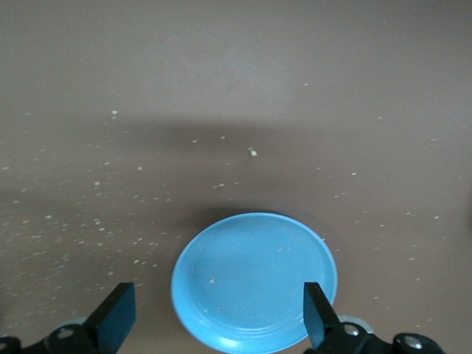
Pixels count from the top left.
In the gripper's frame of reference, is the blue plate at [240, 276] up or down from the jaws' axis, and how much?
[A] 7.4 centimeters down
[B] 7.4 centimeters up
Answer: A
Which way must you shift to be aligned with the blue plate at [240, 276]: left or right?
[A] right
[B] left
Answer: A
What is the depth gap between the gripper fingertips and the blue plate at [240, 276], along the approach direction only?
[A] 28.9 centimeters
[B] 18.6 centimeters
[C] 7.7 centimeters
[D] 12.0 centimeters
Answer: B
